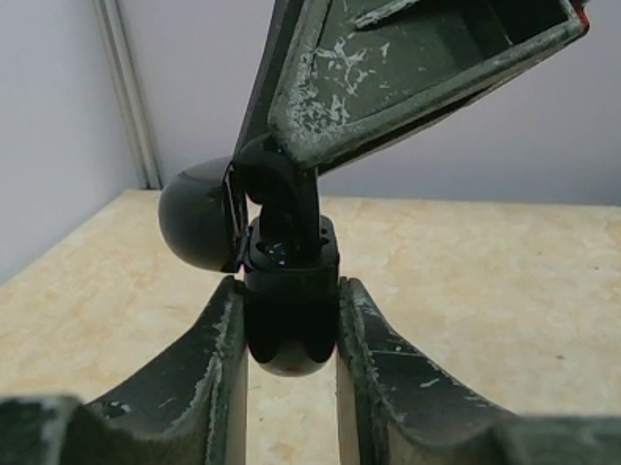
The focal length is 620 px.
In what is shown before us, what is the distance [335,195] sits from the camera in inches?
34.75

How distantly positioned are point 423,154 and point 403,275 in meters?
0.243

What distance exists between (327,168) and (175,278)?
0.590 m

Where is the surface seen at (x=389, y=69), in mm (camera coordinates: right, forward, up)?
(17, 132, 35)

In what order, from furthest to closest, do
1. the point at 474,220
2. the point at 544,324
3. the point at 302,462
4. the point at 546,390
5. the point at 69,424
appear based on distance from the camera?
the point at 474,220 > the point at 544,324 > the point at 546,390 > the point at 302,462 > the point at 69,424

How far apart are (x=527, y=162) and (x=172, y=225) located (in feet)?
2.405

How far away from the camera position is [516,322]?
0.557 m

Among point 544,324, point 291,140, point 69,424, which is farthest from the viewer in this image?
point 544,324

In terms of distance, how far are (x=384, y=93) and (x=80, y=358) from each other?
53.2cm

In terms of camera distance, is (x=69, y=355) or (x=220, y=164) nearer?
(x=220, y=164)

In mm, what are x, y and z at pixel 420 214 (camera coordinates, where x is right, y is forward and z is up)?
(135, 761, 23)

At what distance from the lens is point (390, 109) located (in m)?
0.128

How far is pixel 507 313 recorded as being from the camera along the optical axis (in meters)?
0.570

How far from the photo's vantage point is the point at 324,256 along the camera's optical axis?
12.7 cm

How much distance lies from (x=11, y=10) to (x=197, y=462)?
2.599ft

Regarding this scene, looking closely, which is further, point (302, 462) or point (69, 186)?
point (69, 186)

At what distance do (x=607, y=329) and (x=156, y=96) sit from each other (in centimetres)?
68.6

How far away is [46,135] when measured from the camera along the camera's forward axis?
79.1 centimetres

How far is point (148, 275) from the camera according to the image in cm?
70.5

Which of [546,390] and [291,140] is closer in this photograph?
[291,140]

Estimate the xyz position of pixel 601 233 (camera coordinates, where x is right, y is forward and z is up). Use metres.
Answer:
(0.314, 0.670, -0.001)

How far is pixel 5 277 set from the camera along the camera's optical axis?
74.3 centimetres

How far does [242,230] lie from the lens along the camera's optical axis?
5.04 inches
